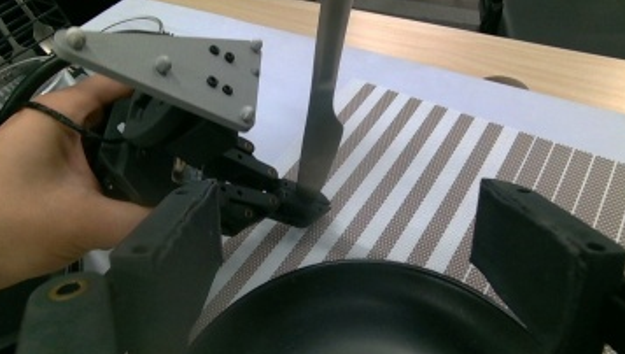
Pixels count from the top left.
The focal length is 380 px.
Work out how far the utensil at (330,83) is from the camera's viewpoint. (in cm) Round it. 17cm
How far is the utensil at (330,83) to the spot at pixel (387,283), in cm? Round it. 11cm
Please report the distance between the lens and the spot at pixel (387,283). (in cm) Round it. 21cm
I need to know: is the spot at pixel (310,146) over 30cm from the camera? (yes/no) No
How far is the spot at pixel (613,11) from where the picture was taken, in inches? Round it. 29in
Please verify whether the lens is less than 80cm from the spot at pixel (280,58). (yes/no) Yes
